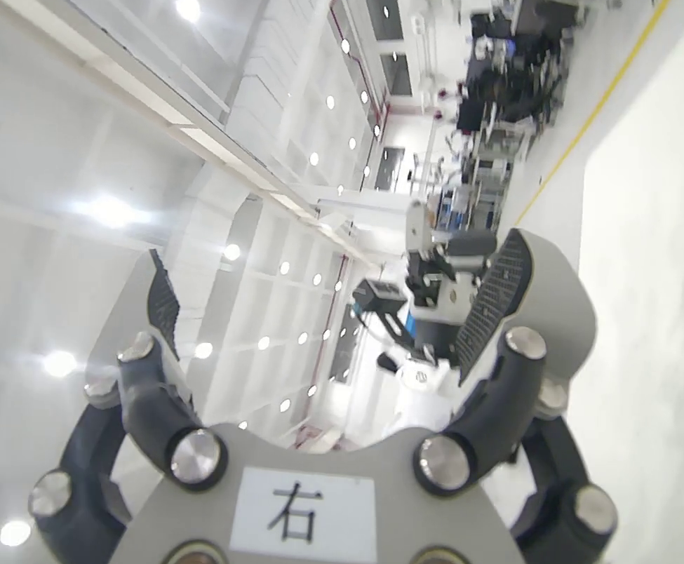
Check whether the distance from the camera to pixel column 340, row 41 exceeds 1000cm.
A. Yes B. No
B.
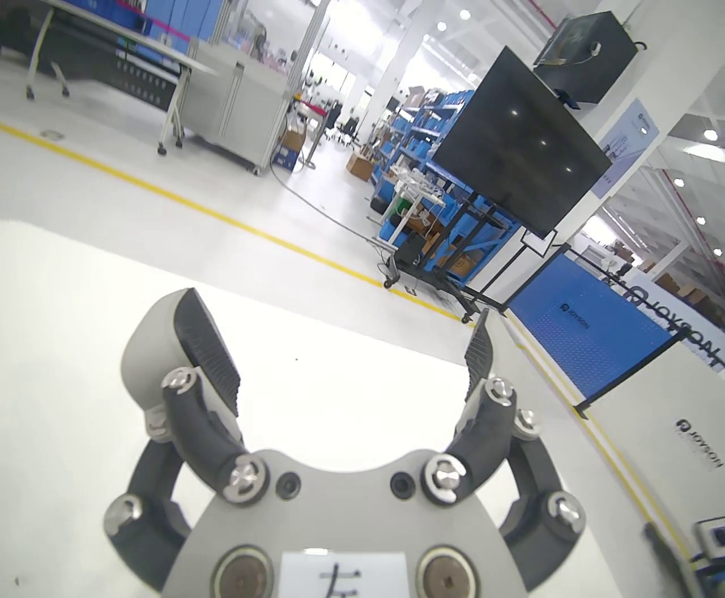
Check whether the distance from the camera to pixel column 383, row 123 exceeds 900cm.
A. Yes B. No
B.
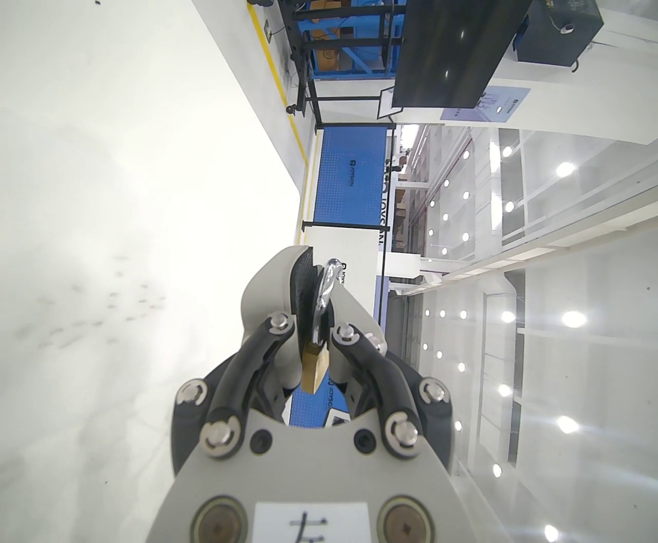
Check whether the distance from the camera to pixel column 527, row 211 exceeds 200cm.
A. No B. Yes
B.
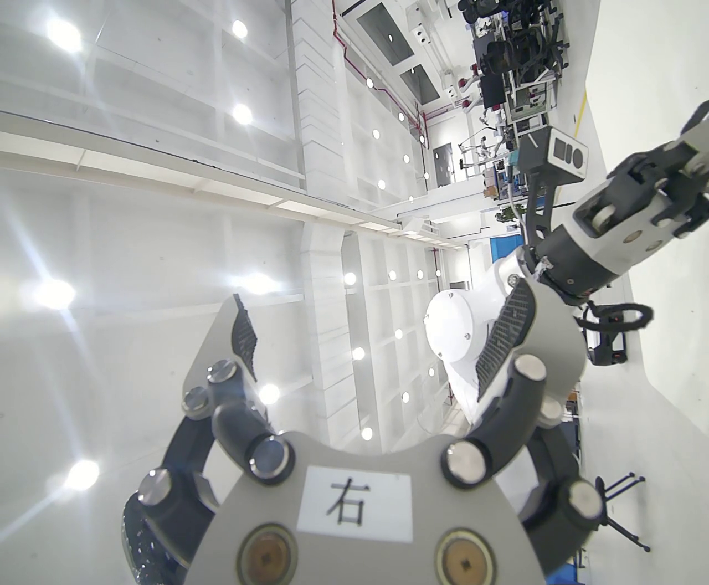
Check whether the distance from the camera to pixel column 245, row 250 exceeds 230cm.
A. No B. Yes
B.
